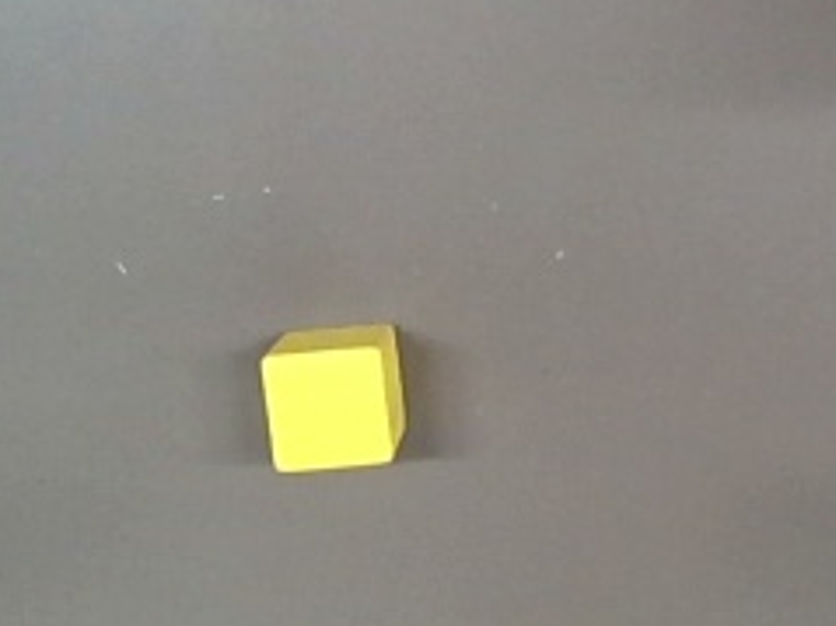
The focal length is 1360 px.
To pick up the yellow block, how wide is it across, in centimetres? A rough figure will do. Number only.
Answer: 5
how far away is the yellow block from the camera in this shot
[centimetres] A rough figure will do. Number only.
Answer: 55
